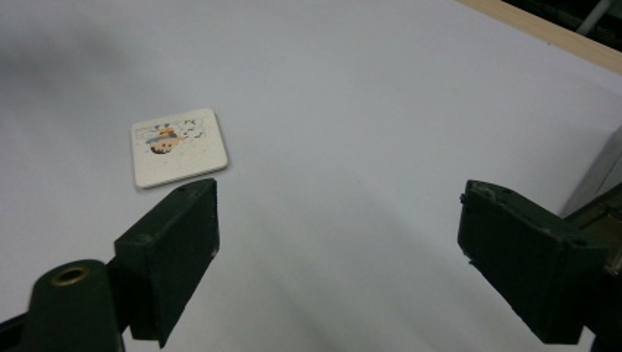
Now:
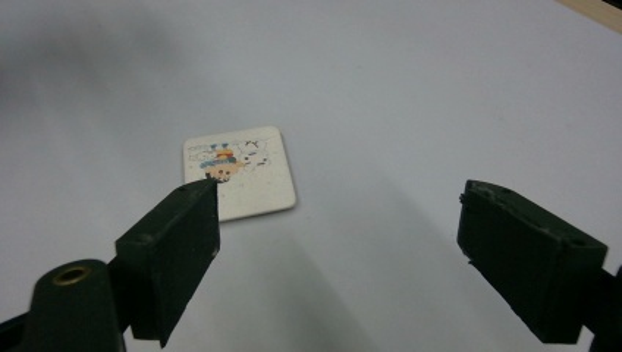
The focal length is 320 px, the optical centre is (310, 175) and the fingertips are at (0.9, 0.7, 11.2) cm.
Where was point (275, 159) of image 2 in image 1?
[209, 132]
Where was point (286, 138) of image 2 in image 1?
[220, 117]
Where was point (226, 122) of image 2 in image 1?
[168, 107]
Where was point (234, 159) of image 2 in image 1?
[175, 135]
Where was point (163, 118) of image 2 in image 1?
[112, 108]
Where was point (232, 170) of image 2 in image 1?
[173, 143]
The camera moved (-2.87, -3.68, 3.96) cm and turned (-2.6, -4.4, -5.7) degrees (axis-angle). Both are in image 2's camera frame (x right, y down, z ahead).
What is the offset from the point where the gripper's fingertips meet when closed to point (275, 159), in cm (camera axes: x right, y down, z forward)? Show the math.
Same point in image 1: (209, 132)
Lens distortion: small
Corrected for the turn = (209, 132) rotated by (2.6, 4.4, 5.7) degrees = (240, 110)
Shift in y = 110 - 159 = -49 px
Pixels from centre = 110 - 175 = -65 px
Depth = (focal length · move down - pixels from centre · move ahead) / shift = (320 · (-3.68) - (-65) · 3.96) / (-49) = (-1177.6 - (-257.4)) / (-49) = -920.2 / (-49) = 18.8 cm
Right of the camera = (x - centre x) · depth / focal length = (275 - 310) · 18.8 / 320 = -2.1 cm
Down from the camera = (y - centre y) · depth / focal length = (159 - 175) · 18.8 / 320 = -0.9 cm
From the fingertips = (right, down, depth) - fingertips = (-2.1, -0.9, 18.8) - (0.9, 0.7, 11.2) = (-3.0, -1.6, 7.6) cm
Between the fingers? no
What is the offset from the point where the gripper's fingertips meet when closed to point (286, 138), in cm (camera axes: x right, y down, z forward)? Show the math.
Same point in image 1: (220, 117)
Lens distortion: small
Corrected for the turn = (220, 117) rotated by (2.6, 4.4, 5.7) degrees = (252, 96)
Shift in y = 96 - 138 = -42 px
Pixels from centre = 96 - 175 = -79 px
Depth = (focal length · move down - pixels from centre · move ahead) / shift = (320 · (-3.68) - (-79) · 3.96) / (-42) = (-1177.6 - (-312.84)) / (-42) = -864.76 / (-42) = 20.6 cm
Right of the camera = (x - centre x) · depth / focal length = (286 - 310) · 20.6 / 320 = -1.5 cm
Down from the camera = (y - centre y) · depth / focal length = (138 - 175) · 20.6 / 320 = -2.4 cm
From the fingertips = (right, down, depth) - fingertips = (-1.5, -2.4, 20.6) - (0.9, 0.7, 11.2) = (-2.4, -3.1, 9.4) cm
Between the fingers? no
